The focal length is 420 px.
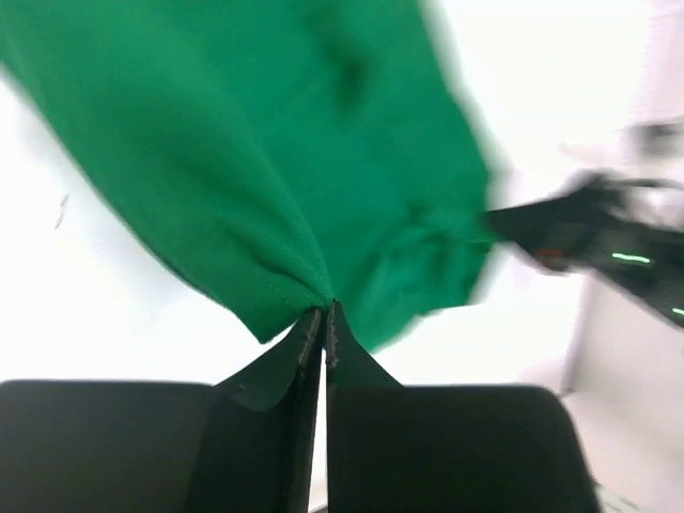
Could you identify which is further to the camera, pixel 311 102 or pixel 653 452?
pixel 653 452

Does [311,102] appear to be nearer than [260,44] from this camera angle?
No

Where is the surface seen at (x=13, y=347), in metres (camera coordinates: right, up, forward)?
(-0.201, -0.053, 0.253)

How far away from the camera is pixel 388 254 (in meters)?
0.40

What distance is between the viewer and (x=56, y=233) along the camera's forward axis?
257mm

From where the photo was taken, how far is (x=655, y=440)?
69.9 cm

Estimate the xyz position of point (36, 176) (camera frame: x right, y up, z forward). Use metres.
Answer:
(-0.181, 0.050, 0.246)

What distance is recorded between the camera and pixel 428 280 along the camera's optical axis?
17.83 inches

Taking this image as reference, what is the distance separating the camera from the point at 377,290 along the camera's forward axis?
40.0 centimetres

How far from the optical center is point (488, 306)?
58.2 cm

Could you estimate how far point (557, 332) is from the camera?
0.74 meters

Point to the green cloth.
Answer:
(268, 160)

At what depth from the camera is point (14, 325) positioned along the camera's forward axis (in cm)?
25.2

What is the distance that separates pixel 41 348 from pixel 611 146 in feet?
2.73

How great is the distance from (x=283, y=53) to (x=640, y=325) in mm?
729

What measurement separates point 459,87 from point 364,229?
8.48 inches

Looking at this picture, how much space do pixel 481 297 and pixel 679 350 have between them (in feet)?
1.25

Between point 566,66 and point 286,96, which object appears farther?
point 566,66
